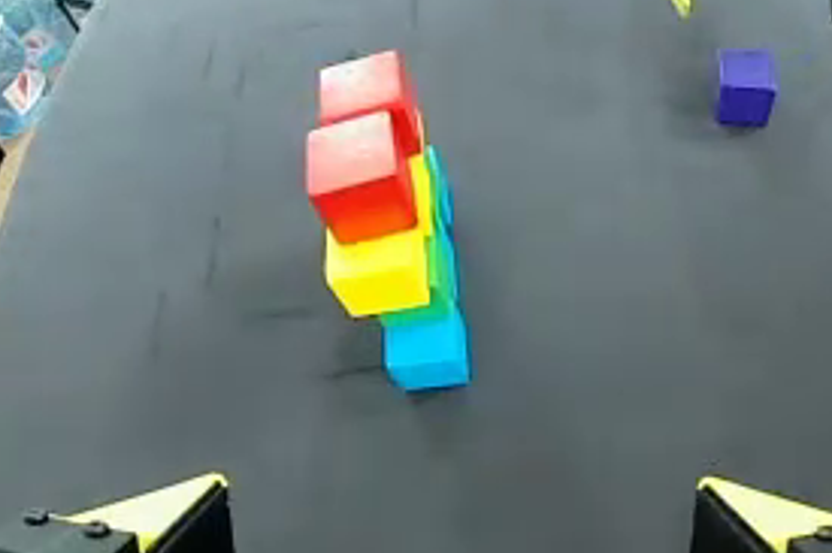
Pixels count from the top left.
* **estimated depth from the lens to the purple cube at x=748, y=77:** 30.6 centimetres
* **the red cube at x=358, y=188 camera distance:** 20.1 centimetres
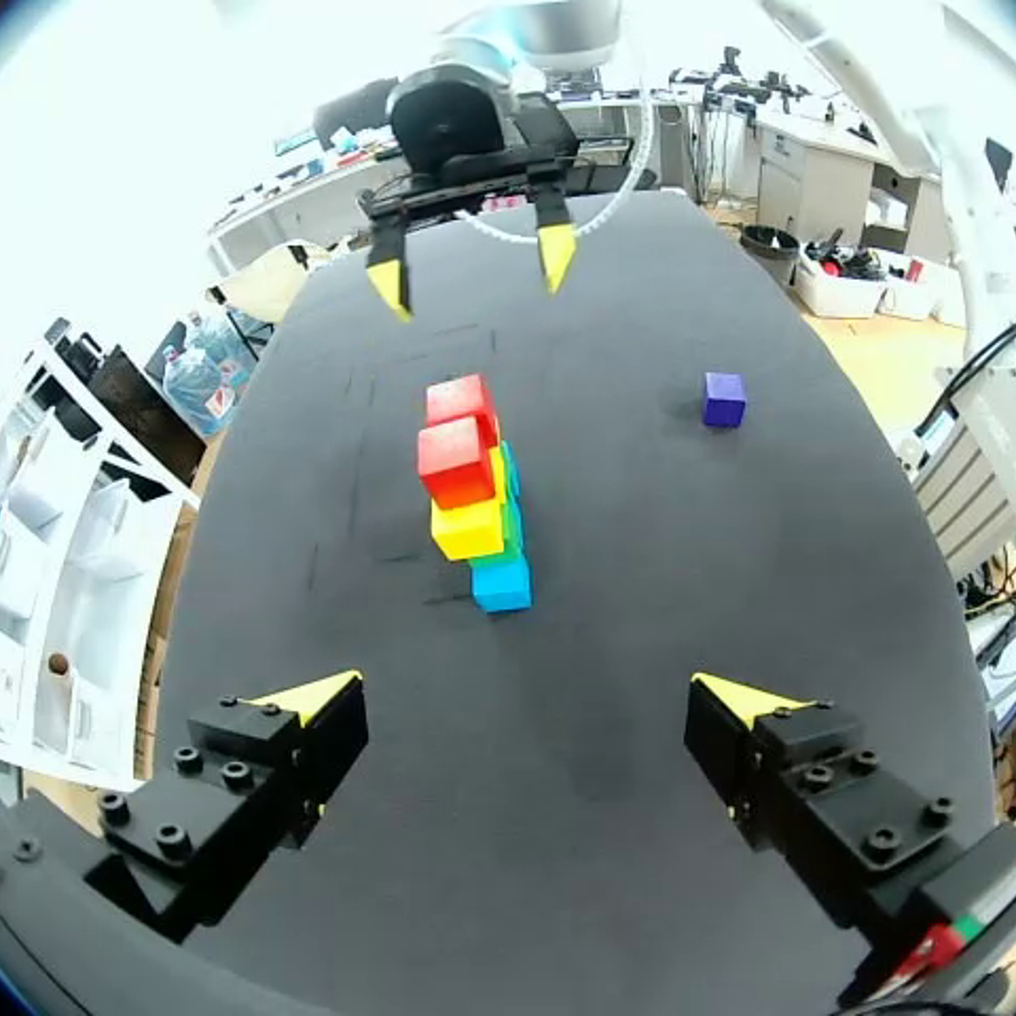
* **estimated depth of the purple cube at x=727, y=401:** 30.4 centimetres
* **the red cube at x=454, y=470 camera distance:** 20.1 centimetres
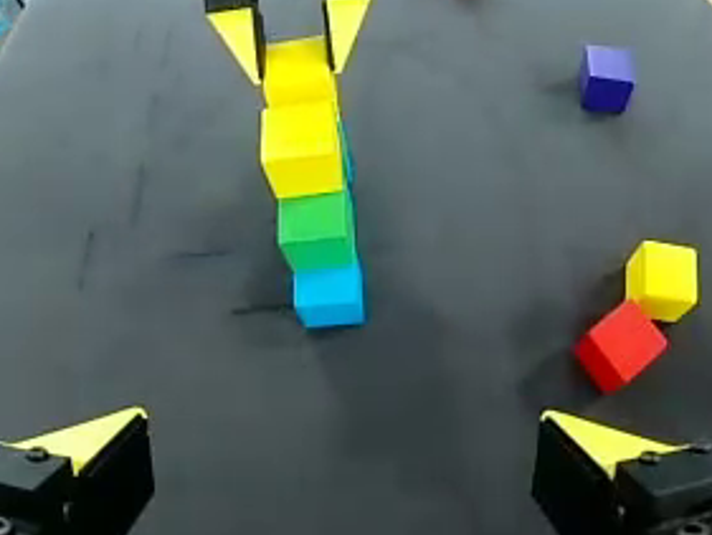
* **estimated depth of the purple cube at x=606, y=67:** 29.3 centimetres
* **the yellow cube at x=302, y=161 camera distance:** 21.8 centimetres
